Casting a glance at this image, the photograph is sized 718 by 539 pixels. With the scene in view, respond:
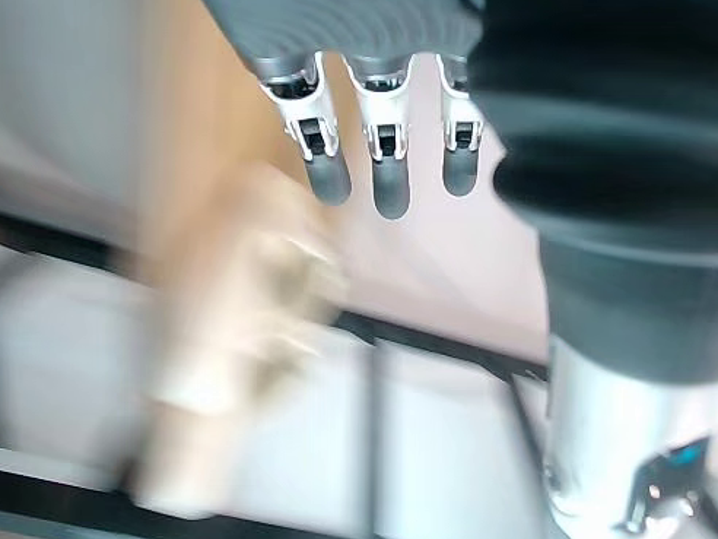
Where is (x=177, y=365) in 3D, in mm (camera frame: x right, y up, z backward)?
(-79, -42, -206)

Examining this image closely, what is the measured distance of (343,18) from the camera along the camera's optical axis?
6.4cm

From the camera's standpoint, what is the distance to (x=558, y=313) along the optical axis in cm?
6.0

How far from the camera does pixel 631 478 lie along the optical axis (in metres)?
0.066

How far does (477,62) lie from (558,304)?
34mm

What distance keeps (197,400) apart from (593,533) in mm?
173

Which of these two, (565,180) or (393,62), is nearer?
(565,180)

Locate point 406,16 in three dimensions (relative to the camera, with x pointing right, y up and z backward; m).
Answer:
(0.007, 0.036, -0.061)

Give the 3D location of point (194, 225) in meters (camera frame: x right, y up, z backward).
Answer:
(-0.076, 0.021, -0.218)

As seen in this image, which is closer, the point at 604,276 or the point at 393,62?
the point at 604,276

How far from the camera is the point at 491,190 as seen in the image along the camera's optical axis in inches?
18.43

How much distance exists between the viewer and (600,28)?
0.039m

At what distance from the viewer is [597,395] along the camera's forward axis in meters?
0.060

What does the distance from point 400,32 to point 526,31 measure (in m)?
0.025

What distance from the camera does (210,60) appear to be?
203mm

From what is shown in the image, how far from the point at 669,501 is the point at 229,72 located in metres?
0.219

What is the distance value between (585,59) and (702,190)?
19 millimetres

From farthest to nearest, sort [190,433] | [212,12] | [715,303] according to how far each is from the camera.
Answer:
[190,433]
[212,12]
[715,303]

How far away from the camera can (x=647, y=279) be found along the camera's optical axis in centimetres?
4.9

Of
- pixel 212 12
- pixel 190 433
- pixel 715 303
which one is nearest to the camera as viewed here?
pixel 715 303

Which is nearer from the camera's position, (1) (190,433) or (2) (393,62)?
(2) (393,62)

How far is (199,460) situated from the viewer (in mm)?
223
